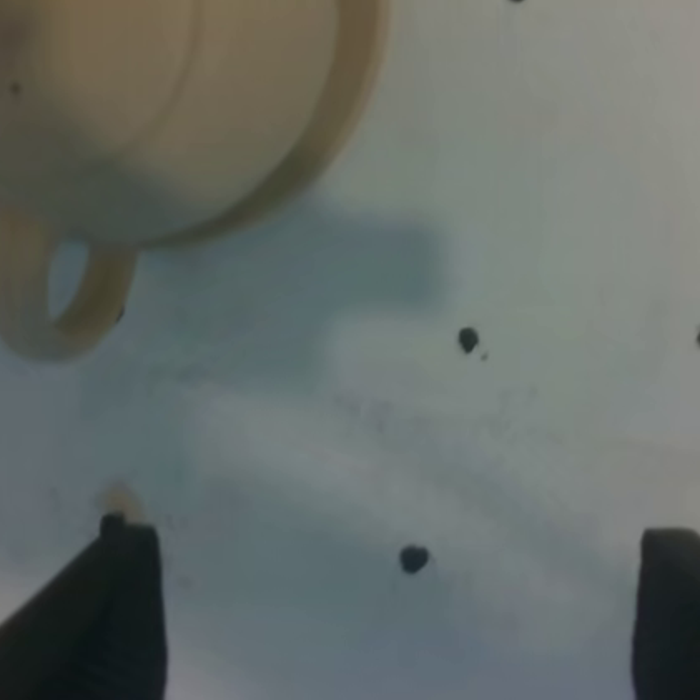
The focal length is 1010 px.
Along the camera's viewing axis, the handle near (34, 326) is 24.0 cm out.
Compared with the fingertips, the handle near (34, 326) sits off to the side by 8.2 cm to the left.
